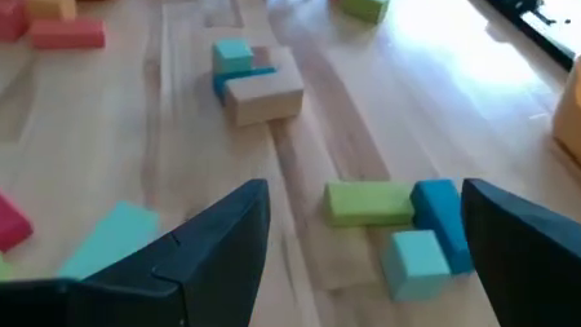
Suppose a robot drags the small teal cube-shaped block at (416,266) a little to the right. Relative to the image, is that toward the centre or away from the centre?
away from the centre
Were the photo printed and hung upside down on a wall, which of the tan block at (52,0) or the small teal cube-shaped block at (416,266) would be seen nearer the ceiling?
the small teal cube-shaped block
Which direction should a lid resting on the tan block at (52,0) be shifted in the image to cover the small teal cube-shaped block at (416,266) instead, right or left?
right
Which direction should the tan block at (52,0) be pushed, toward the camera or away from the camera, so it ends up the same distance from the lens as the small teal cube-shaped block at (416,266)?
toward the camera
